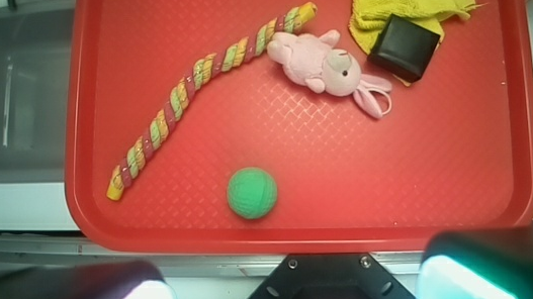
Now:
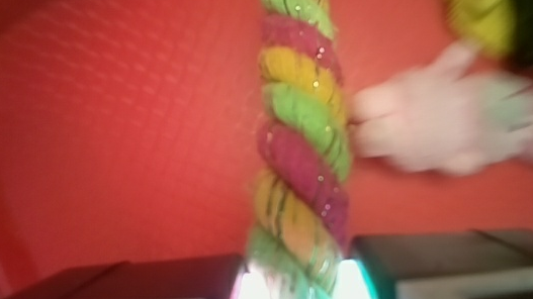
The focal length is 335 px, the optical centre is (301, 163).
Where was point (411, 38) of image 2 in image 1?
[326, 29]
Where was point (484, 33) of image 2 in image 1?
[362, 40]
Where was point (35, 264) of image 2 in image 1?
[98, 55]
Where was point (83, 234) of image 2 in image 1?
[129, 51]
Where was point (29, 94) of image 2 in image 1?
out of view
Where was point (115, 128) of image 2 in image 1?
[170, 10]
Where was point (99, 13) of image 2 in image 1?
out of view
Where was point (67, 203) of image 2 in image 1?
[130, 34]
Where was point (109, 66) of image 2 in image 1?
out of view
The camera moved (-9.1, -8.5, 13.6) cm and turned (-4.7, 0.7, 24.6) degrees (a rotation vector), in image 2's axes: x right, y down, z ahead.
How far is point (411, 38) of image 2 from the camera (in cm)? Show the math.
Same point in image 1: (326, 29)
Lens distortion: small
Corrected for the turn = (326, 29) rotated by (4.7, -0.7, -24.6) degrees = (257, -1)
Shift in x = 257 - 411 = -154 px
Pixels from centre = 257 - 301 = -44 px
Depth = (focal length * move right - pixels from centre * move ahead) / shift = (335 * (-9.1) - (-44) * 13.6) / (-154) = (-3048.5 - (-598.4)) / (-154) = -2450.1 / (-154) = 15.9 cm
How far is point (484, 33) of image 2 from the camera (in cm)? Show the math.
Same point in image 1: (362, 40)
Lens distortion: too large to triangulate
Depth by eye ~ 15.2 cm
